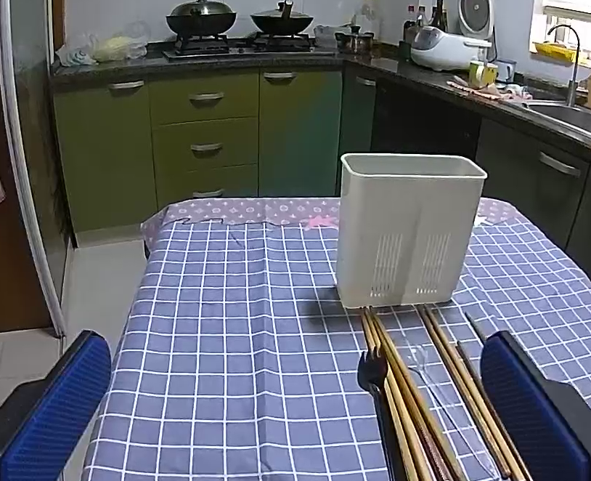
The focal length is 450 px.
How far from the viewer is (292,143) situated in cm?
203.6

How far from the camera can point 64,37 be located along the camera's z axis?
1810 millimetres

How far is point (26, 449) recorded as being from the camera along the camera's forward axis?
72 millimetres

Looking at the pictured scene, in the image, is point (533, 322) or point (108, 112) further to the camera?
point (108, 112)

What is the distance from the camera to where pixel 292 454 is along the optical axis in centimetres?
32.4

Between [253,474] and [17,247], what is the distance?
1288mm

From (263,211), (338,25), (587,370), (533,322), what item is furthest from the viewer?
(338,25)

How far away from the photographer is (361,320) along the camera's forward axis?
1.553ft

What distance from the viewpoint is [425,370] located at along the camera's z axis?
407mm

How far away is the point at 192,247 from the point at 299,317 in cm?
20.0

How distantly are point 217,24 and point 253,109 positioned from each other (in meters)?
0.434

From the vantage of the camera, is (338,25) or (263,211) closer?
(263,211)

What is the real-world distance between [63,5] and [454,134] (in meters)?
1.885

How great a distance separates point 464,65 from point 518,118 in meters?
0.685

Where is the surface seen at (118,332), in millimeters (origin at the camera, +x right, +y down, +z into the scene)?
(-616, 327, 1459)

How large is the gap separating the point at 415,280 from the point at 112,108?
5.160 ft

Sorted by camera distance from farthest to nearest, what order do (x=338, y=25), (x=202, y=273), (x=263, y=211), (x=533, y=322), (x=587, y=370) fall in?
(x=338, y=25) > (x=263, y=211) > (x=202, y=273) > (x=533, y=322) > (x=587, y=370)

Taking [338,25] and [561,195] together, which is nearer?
[561,195]

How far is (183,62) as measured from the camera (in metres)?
1.698

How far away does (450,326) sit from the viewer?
466 mm

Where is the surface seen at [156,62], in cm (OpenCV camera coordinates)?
(-58.3, -73.9, 169.9)

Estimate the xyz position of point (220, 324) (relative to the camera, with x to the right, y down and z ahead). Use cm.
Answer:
(-7.9, 8.9, 46.1)

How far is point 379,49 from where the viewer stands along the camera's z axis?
2292 mm
